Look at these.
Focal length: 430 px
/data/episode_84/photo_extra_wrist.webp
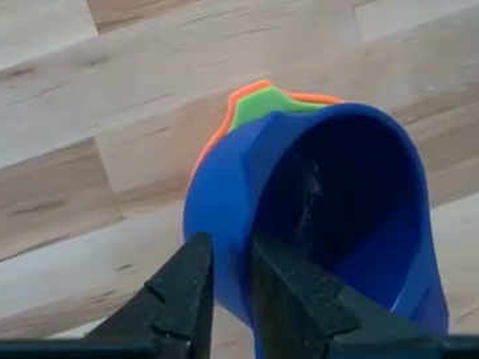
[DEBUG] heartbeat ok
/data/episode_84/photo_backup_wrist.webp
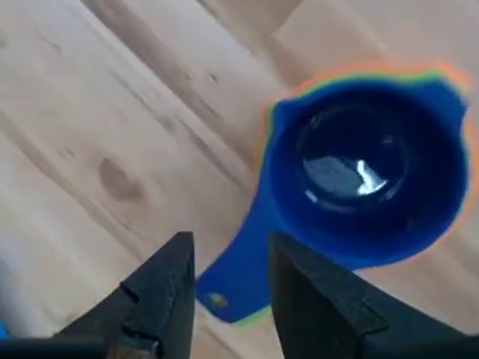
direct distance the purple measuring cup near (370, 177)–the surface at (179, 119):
10.6 cm
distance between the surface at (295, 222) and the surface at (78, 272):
16.8 cm
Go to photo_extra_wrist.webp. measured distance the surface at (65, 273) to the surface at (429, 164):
19.0 cm
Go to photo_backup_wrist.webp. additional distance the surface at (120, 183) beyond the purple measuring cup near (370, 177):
4.7 cm
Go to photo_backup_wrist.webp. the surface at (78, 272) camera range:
27.9 cm
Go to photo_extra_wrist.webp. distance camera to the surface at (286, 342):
7.7 cm
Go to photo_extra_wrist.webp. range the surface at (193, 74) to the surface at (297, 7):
5.9 cm
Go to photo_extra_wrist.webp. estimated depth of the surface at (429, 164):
22.2 cm
